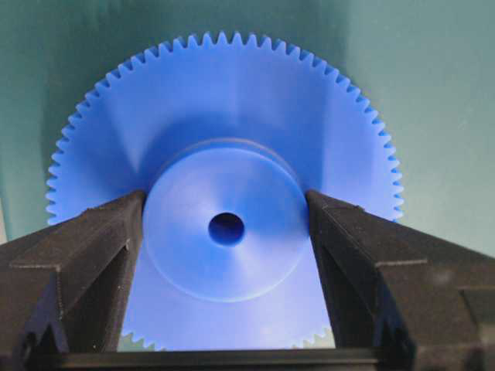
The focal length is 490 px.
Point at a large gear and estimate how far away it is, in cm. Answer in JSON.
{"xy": [231, 131], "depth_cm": 15.6}
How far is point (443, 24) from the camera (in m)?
0.157
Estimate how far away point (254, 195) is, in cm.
15.3
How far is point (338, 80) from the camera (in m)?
0.154
